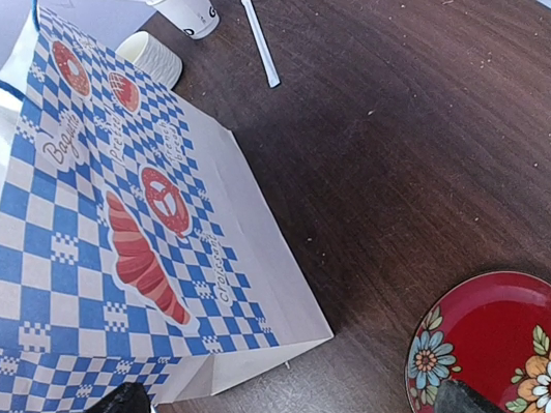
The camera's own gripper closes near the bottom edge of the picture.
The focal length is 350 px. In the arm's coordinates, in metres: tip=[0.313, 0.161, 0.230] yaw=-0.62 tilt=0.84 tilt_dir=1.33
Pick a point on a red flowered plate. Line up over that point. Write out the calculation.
Red flowered plate: pixel (504, 334)
Where the gripper would land: (387, 362)
Gap right in the image: about 0.105 m
Gap up in the image: about 0.013 m
Image right, in the arm's axes = (cos(yaw), sin(yaw)) = (cos(-0.62), sin(-0.62)) = (0.814, -0.581)
Image up, in the arm's axes = (-sin(yaw), cos(yaw)) = (0.581, 0.814)
Move = gap right * image right + gap up * image up = 0.105 * (0.814, -0.581) + 0.013 * (0.581, 0.814) = (0.093, -0.050) m
Target = tip + move = (0.313, 0.161) + (0.093, -0.050) = (0.406, 0.111) m
Distance to move = sqrt(0.093^2 + (-0.050)^2) = 0.106 m
Already lined up (within 0.02 m)? 0.106 >= 0.02, so no
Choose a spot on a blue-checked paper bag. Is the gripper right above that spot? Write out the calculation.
Blue-checked paper bag: pixel (139, 259)
Where the gripper would land: (387, 362)
Gap right in the image: about -0.083 m
Gap up in the image: about 0.058 m
Image right, in the arm's axes = (cos(yaw), sin(yaw)) = (cos(-0.62), sin(-0.62)) = (0.814, -0.581)
Image up, in the arm's axes = (-sin(yaw), cos(yaw)) = (0.581, 0.814)
Move = gap right * image right + gap up * image up = -0.083 * (0.814, -0.581) + 0.058 * (0.581, 0.814) = (-0.034, 0.095) m
Target = tip + move = (0.313, 0.161) + (-0.034, 0.095) = (0.279, 0.256) m
Distance to move = sqrt((-0.034)^2 + 0.095^2) = 0.101 m
Lined up (within 0.02 m)? 0.101 >= 0.02, so no
